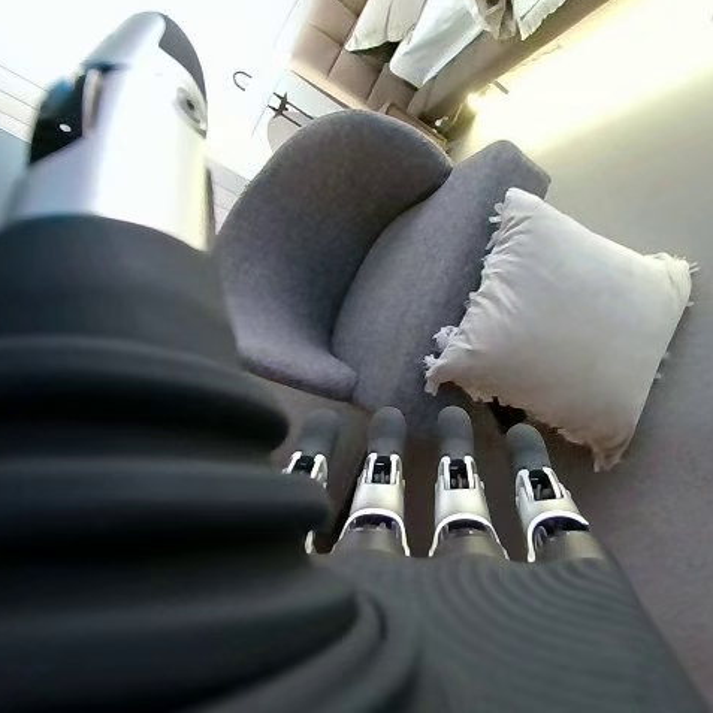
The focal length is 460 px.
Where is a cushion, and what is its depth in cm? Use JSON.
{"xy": [573, 332], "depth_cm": 75.9}
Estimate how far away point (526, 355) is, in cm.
75.3
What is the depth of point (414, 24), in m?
2.114
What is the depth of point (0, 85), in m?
1.739
